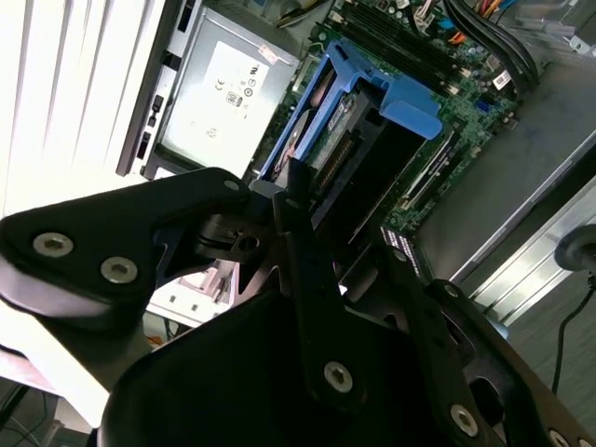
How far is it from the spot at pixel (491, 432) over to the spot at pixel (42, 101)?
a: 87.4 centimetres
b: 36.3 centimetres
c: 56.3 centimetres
c
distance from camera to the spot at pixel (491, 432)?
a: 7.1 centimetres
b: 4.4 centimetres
a
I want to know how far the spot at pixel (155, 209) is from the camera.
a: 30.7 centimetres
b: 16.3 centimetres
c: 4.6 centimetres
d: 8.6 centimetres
d
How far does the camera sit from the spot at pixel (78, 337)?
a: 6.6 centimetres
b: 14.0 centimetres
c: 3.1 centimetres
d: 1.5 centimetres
a
